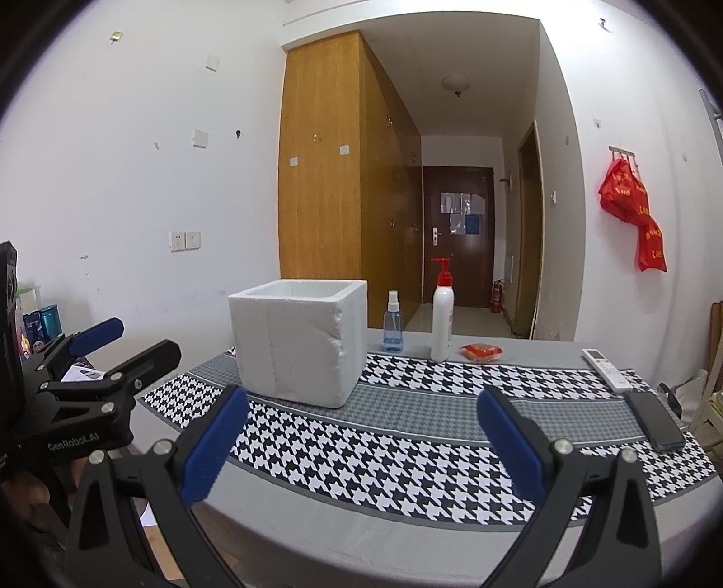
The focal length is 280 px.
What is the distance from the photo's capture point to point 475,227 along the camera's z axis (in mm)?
3561

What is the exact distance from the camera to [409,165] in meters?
2.821

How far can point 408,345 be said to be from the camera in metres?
0.611

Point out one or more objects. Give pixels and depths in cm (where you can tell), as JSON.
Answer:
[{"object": "white pump bottle", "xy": [442, 316], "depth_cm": 50.0}, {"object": "small blue spray bottle", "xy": [392, 324], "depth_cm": 57.0}, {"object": "phone", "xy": [654, 420]}, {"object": "remote", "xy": [607, 369]}, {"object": "red packet", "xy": [481, 352], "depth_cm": 50.8}]

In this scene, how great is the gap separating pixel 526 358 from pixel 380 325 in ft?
5.336

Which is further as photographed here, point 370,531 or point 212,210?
point 212,210

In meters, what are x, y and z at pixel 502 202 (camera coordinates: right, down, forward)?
(1.975, -1.478, 3.324)

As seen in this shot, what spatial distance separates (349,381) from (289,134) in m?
1.786

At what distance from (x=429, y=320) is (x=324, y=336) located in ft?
9.931

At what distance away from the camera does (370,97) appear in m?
1.515

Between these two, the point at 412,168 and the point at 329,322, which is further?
the point at 412,168

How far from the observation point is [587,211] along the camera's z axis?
39.11 inches

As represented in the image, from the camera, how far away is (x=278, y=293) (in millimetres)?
488

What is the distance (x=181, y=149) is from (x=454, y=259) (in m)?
3.580

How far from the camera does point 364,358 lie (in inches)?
19.38

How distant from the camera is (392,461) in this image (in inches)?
10.87

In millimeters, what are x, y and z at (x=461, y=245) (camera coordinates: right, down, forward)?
(1411, -881, 3695)

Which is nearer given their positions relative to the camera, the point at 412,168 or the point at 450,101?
the point at 450,101
